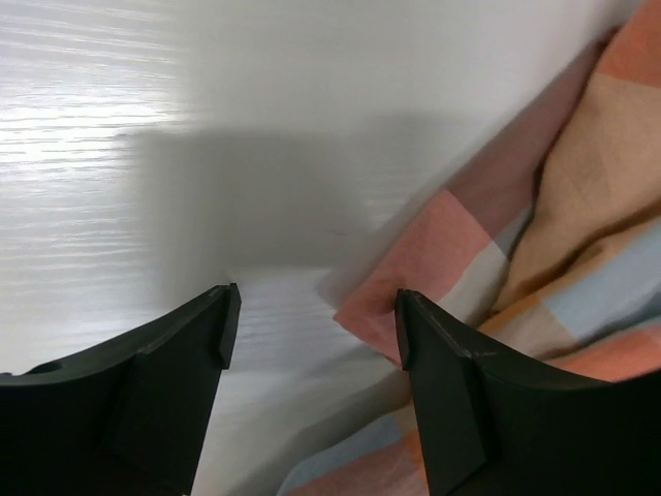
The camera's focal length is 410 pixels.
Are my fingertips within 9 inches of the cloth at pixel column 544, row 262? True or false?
true

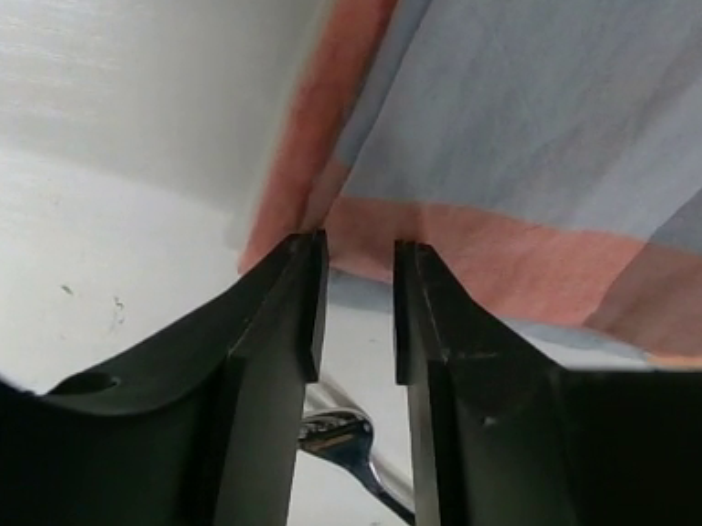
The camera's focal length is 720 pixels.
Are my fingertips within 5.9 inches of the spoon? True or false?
true

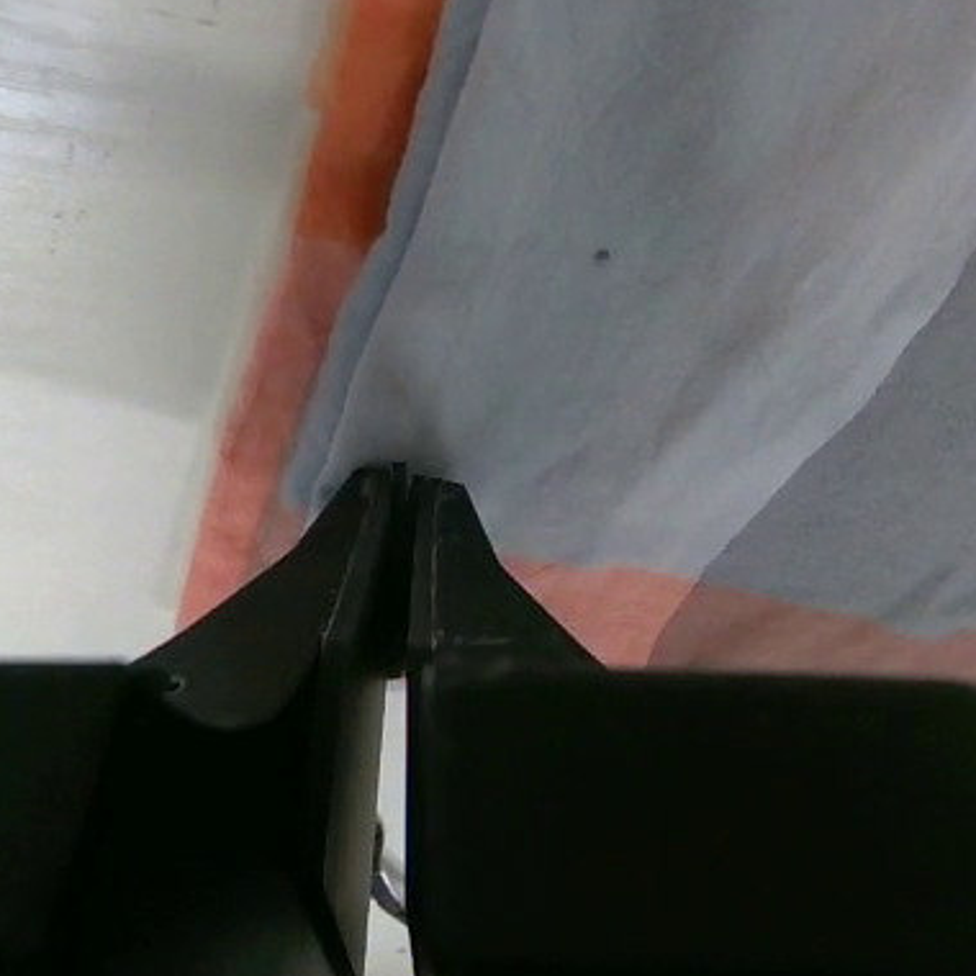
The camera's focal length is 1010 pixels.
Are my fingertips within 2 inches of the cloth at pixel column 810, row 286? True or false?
false

